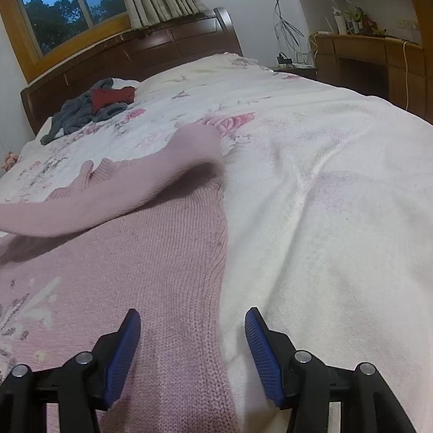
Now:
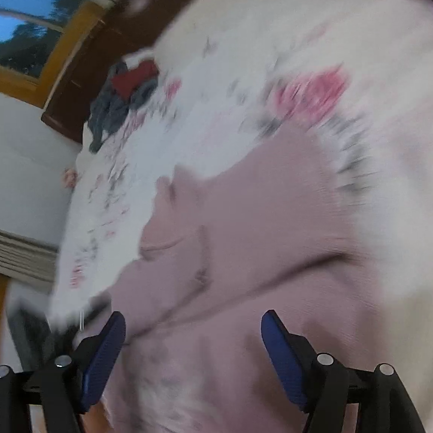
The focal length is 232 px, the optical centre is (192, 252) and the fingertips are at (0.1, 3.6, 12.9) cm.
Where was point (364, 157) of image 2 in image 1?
[239, 150]
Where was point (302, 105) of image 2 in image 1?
[215, 129]
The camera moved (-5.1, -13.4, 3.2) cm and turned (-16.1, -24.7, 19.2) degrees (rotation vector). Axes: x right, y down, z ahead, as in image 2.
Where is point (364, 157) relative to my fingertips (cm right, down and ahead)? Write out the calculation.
Match in image 1: (239, 150)
Lens distortion: significant, but it mostly cancels in the depth
With the camera's turn undone = (239, 150) rotated by (16.1, 24.7, -19.2) degrees = (315, -10)
Shift in y = -10 - 157 = -167 px
Pixels from centre = -10 - 252 = -262 px
Depth = (focal length * move down - pixels from centre * move ahead) / shift = (232 * (-13.4) - (-262) * 3.2) / (-167) = (-3108.8 - (-838.4)) / (-167) = -2270.4 / (-167) = 13.6 cm
Right of the camera: about 13.8 cm
Down from the camera: about -7.6 cm
Offset = (right, down, depth) - fingertips = (13.8, -7.6, 13.6) - (0.1, 3.6, 12.9) = (13.7, -11.2, 0.7) cm
Would the fingertips close on that exact spot? no
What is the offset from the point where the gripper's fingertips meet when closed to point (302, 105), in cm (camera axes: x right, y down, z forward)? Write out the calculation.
Match in image 1: (215, 129)
Lens distortion: too large to triangulate
Depth by eye: about 20.8 cm
Right of the camera: about 12.9 cm
Down from the camera: about -17.2 cm
Offset = (right, down, depth) - fingertips = (12.9, -17.2, 20.8) - (0.1, 3.6, 12.9) = (12.8, -20.8, 7.9) cm
Would the fingertips close on that exact spot? no
